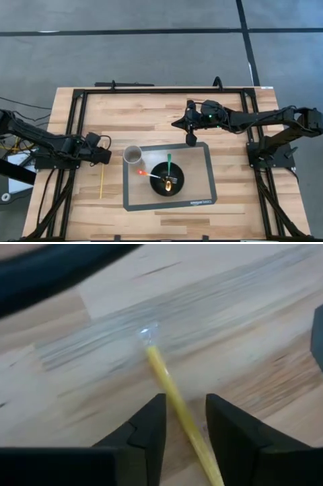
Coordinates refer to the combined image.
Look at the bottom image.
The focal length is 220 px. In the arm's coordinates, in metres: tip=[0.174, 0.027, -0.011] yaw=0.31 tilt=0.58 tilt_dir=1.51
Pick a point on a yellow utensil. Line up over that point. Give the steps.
Yellow utensil: pixel (167, 381)
Going straight down, the gripper lands at: (181, 405)
Gap right in the picture ≈ -0.007 m
Gap up in the picture ≈ 0.013 m
Picture right, in the arm's axes = (cos(yaw), sin(yaw)) = (cos(0.31), sin(0.31)) = (0.952, 0.305)
Picture up, in the arm's axes = (-sin(yaw), cos(yaw)) = (-0.305, 0.952)
Move = gap right * picture right + gap up * picture up = -0.007 * (0.952, 0.305) + 0.013 * (-0.305, 0.952) = (-0.011, 0.010) m
Target = tip + move = (0.174, 0.027) + (-0.011, 0.010) = (0.163, 0.037) m
Distance to move = sqrt((-0.011)^2 + 0.010^2) = 0.015 m
Lined up before the move (within 0.02 m)? 0.015 < 0.02, so yes
